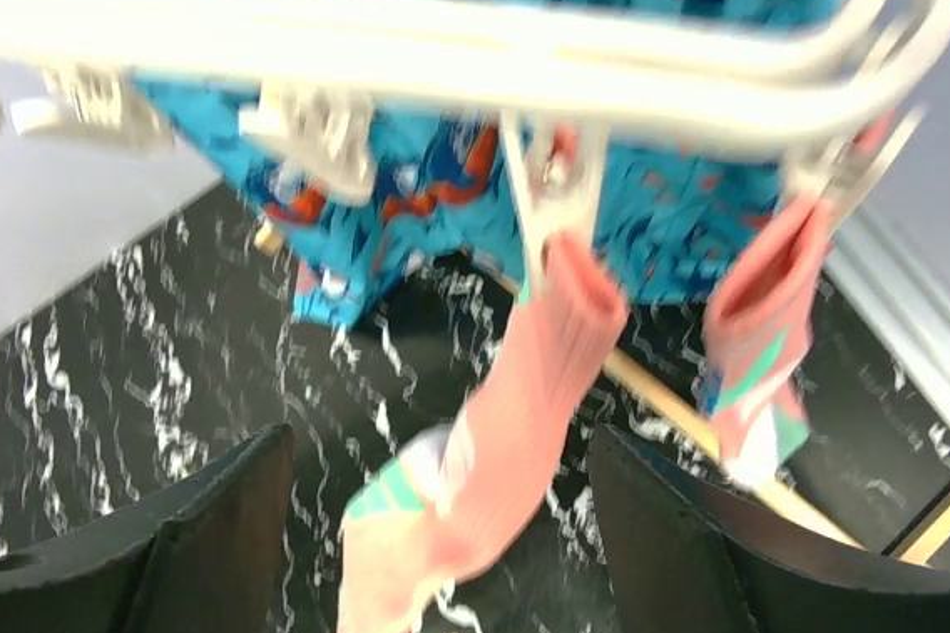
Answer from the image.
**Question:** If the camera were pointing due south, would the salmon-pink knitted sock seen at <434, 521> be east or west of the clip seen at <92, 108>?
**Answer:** west

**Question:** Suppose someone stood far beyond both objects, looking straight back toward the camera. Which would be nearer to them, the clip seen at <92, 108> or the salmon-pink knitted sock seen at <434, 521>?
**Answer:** the salmon-pink knitted sock

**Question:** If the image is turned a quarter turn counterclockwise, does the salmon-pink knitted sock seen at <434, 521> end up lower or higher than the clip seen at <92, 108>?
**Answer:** higher

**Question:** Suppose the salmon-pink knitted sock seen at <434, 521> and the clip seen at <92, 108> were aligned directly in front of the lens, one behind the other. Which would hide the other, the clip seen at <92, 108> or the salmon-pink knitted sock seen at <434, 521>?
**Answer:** the clip

